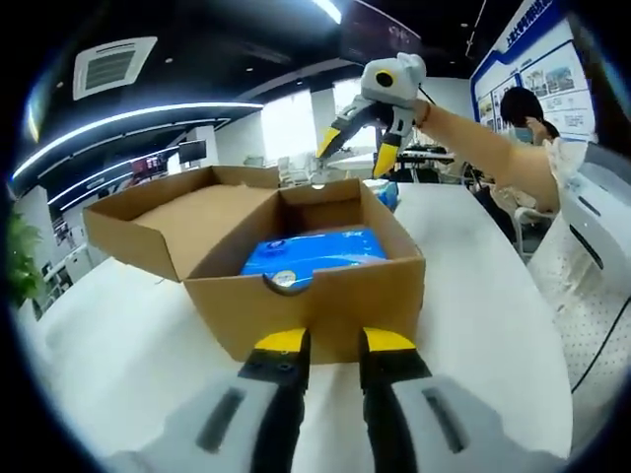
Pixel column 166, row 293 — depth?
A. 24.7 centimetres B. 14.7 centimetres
A
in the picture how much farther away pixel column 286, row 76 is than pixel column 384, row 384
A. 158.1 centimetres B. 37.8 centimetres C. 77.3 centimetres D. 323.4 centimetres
D
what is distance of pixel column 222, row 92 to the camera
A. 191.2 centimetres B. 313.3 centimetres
B
